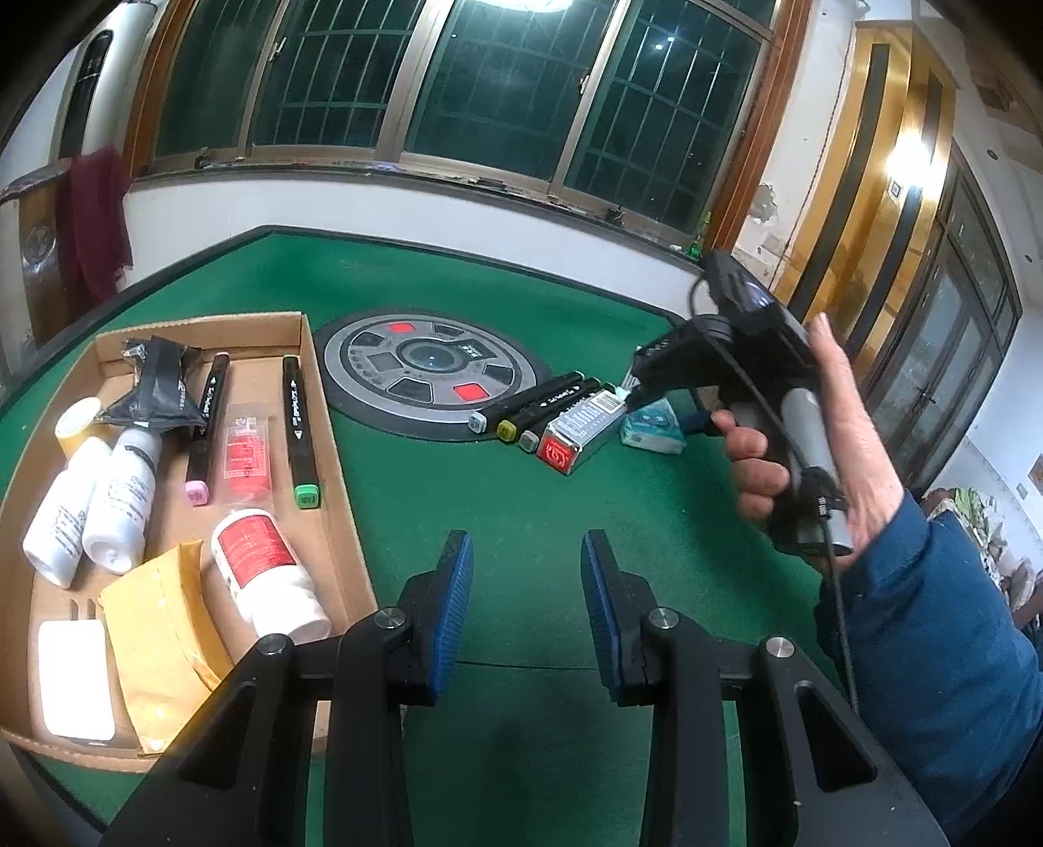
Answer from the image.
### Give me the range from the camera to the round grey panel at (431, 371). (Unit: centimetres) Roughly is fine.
32 cm

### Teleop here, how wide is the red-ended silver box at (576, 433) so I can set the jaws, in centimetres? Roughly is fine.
3 cm

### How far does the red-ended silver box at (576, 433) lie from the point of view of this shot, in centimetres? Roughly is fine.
26 cm

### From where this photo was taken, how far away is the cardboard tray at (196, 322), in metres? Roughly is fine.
0.21 m

